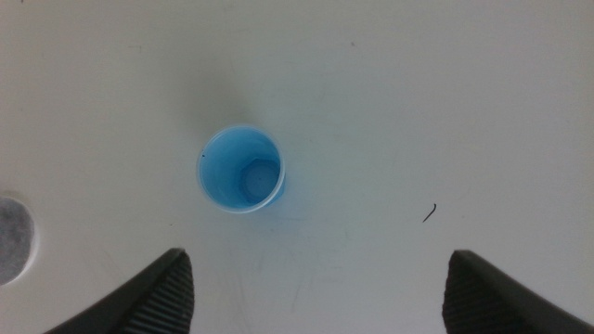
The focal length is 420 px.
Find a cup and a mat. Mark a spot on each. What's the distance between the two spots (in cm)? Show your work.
Cup: pixel (242, 169), depth ≈ 40.8 cm
Mat: pixel (14, 237), depth ≈ 42.6 cm
Gap in the image plane ≈ 24.3 cm
Depth gap = 42.6 - 40.8 = 1.8 cm
Straight-line distance = √(gap in the image plane² + depth gap²) = √(24.3² + 1.8²) = 24.4 cm
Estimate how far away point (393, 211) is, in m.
0.393
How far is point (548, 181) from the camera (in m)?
0.377
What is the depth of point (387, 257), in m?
0.386
